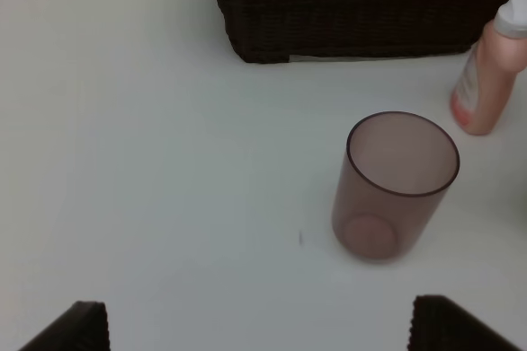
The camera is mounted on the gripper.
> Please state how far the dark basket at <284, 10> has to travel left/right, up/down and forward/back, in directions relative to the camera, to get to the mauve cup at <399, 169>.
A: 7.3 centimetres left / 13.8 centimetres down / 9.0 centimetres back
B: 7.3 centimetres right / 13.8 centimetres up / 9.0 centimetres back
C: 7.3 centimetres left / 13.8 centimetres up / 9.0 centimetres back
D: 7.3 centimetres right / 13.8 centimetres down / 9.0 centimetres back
D
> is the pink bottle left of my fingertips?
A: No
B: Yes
A
